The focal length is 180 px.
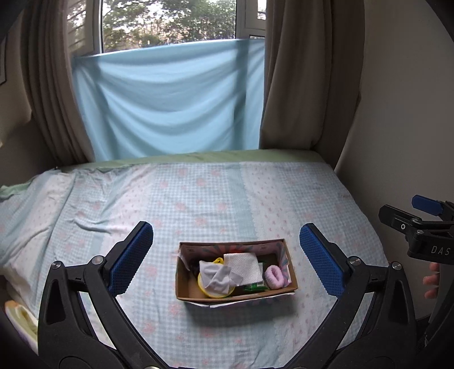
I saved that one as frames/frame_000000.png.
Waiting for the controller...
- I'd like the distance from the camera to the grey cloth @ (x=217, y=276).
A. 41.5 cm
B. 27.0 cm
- A
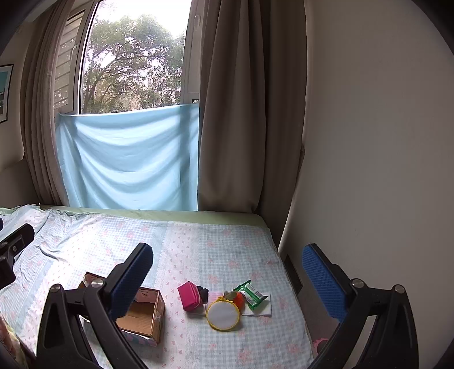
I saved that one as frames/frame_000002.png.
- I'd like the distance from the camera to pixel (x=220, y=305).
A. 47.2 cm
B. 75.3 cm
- A
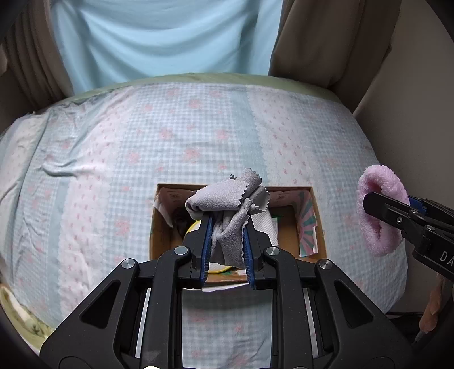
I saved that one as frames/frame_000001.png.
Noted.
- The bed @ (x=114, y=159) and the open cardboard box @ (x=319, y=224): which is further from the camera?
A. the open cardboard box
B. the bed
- B
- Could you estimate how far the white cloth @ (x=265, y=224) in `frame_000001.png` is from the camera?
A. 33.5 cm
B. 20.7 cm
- A
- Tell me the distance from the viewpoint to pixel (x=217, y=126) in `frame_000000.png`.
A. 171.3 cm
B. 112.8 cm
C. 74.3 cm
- B
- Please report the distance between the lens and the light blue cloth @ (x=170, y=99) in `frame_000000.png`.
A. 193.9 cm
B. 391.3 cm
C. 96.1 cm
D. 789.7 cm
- C
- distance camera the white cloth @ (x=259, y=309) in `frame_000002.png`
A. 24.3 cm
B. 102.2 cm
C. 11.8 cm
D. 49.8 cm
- D
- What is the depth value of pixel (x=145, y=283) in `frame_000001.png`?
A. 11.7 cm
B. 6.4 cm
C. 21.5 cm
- B
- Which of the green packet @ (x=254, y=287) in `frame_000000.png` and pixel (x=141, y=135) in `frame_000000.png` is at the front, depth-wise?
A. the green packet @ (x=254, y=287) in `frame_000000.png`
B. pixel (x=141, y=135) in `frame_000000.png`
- A
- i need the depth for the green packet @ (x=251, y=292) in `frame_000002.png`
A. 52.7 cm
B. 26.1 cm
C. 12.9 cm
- A
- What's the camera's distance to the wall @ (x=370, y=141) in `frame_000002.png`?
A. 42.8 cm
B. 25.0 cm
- A
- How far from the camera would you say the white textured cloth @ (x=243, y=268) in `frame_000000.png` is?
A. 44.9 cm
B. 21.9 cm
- A
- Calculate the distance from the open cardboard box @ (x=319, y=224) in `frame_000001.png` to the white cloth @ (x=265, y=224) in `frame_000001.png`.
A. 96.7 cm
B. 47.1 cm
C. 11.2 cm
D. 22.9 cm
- C
